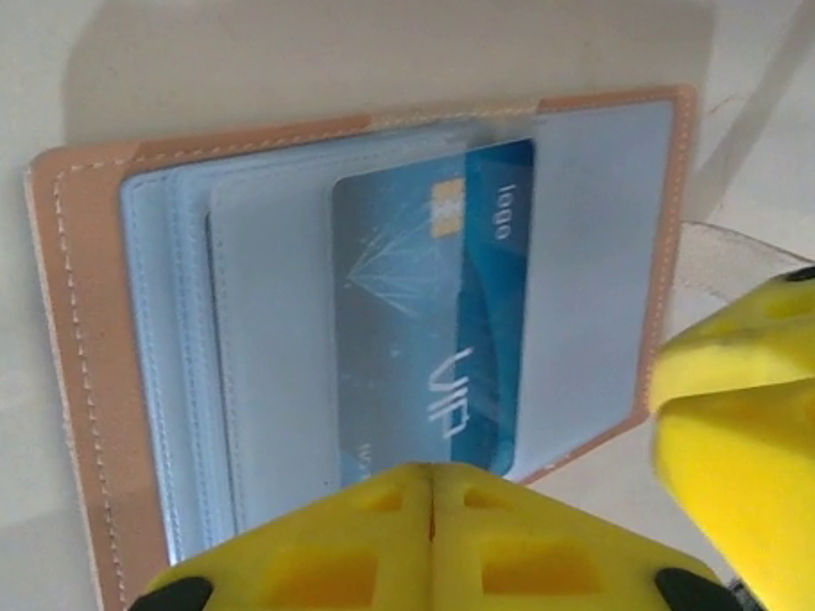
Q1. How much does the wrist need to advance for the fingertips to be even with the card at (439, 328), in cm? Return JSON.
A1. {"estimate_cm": 5.3}

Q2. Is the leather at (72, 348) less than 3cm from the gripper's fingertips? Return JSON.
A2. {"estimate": false}

